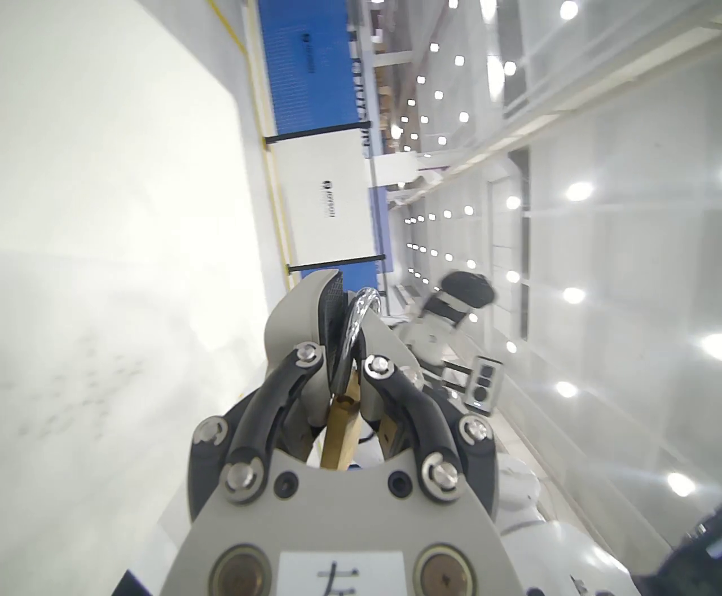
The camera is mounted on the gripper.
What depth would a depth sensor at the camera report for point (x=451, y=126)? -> Depth: 1025 cm.
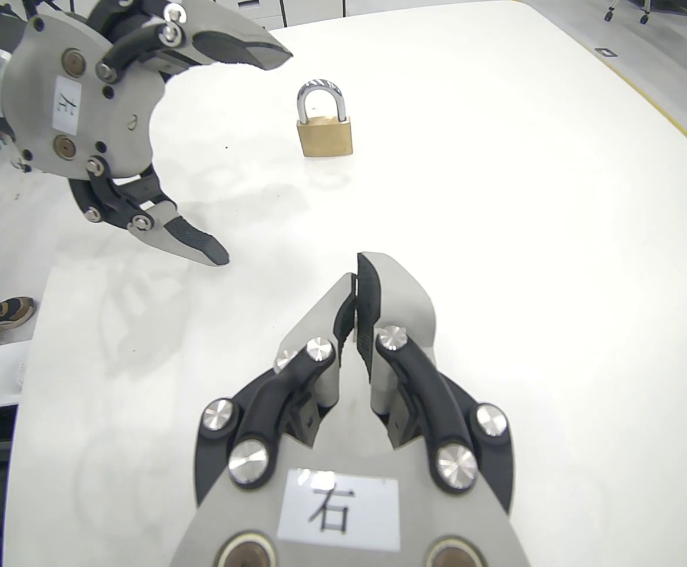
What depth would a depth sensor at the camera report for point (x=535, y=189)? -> Depth: 21 cm.
